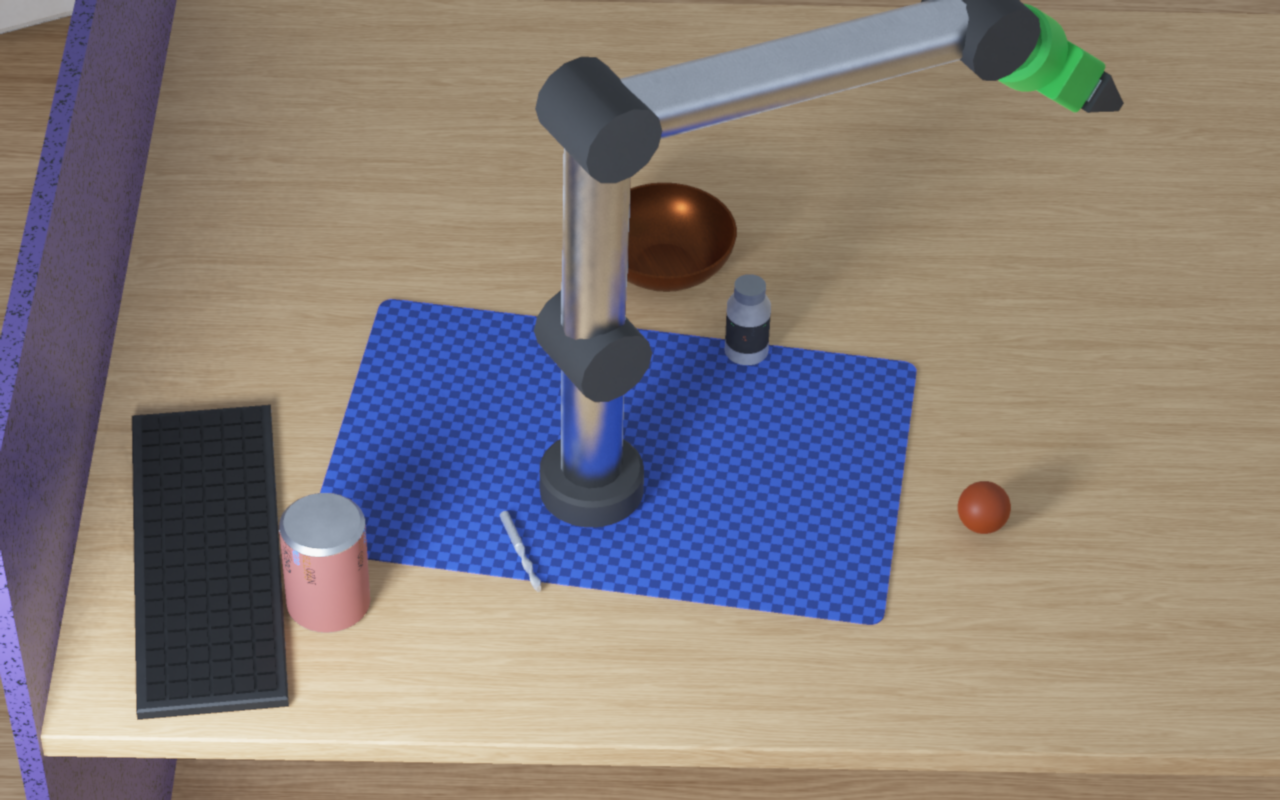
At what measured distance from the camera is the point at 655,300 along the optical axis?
3001 mm

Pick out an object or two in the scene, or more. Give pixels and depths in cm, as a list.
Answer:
- bowl [677, 236]: 305.9 cm

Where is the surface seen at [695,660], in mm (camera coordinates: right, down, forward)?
(49, 229, 2680)

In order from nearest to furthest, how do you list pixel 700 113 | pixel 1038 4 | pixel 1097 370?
pixel 700 113 < pixel 1097 370 < pixel 1038 4

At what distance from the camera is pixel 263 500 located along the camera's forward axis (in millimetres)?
2782

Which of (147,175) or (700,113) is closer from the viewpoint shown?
(700,113)

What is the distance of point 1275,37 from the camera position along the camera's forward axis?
330.8cm

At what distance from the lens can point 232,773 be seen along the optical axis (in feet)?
11.194

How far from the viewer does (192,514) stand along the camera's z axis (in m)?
2.769

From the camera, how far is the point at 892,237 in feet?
10.079

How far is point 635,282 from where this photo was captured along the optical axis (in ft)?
9.755

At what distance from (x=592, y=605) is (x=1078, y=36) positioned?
968mm

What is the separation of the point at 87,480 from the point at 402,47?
27.17 inches

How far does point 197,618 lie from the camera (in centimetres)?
268.2

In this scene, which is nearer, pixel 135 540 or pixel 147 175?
pixel 135 540

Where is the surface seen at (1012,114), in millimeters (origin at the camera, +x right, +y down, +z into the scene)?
(392, -300, 3210)

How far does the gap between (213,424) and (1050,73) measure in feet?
2.741

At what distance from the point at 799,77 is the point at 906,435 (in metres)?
0.459
